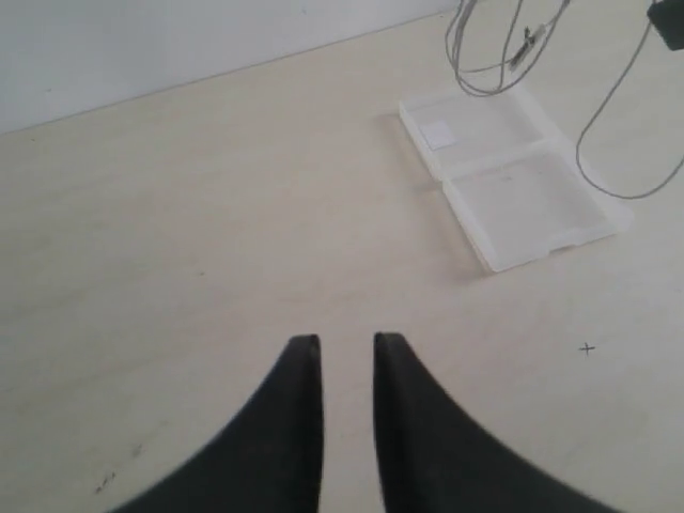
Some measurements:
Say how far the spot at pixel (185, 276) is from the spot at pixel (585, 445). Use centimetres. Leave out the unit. 29.9
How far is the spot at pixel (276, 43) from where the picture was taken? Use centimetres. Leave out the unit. 54.9
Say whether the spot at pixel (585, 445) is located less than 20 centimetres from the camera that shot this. Nope.
